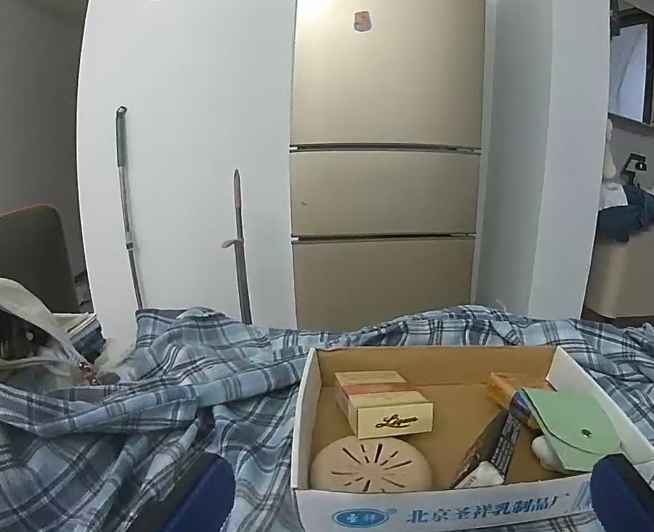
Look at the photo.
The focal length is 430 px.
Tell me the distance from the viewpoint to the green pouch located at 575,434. 24.4 cm
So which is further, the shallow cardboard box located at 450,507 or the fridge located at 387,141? The fridge
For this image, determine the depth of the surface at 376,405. 28.9 cm
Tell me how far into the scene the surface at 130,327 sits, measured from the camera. 174.9 cm
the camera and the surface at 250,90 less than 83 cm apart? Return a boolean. False
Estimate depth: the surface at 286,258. 171.5 cm
